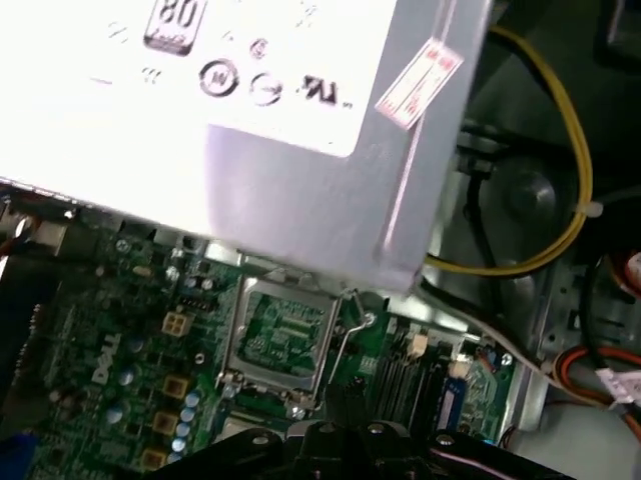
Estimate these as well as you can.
Q1. Distance from camera to the point at (232, 302): does it exceed 27 centimetres? (Y/N)
A1. N

Q2. Is the point at (51, 403) further back in the scene than the point at (156, 100)? (Y/N)
A2. Y

Q3. how much farther is the point at (124, 404) compared to the point at (261, 38)
(in cm)
A3. 13.3 centimetres

Q4. the point at (67, 190) further than 3 centimetres from cam
(Y/N)
A4. Y

Q5. What's the camera depth reading for the point at (80, 435)? (in cm)
A5. 19.9 centimetres

Q6. What is the direct line distance between the point at (67, 190) and the point at (261, 38)? (in cm)
A6. 4.1 centimetres

